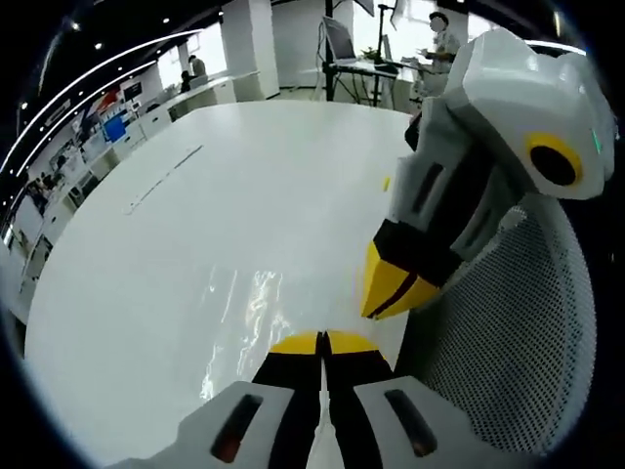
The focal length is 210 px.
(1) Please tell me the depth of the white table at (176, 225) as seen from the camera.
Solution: ~299 millimeters.
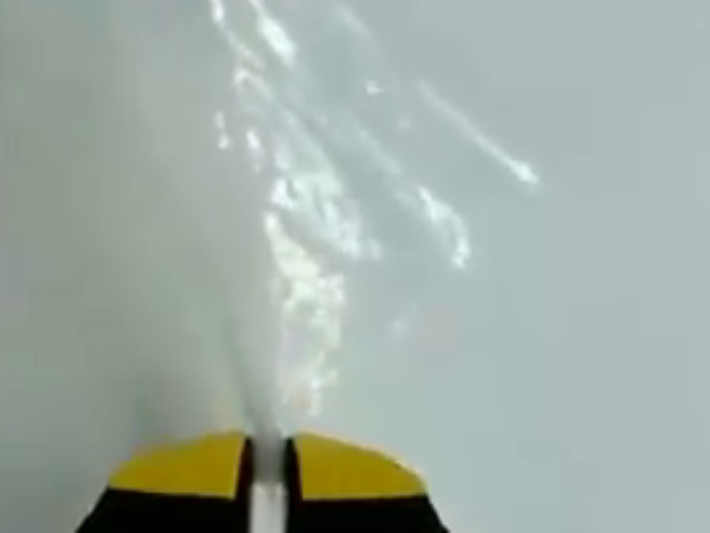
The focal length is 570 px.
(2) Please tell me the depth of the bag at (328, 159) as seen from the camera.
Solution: ~207 millimeters.
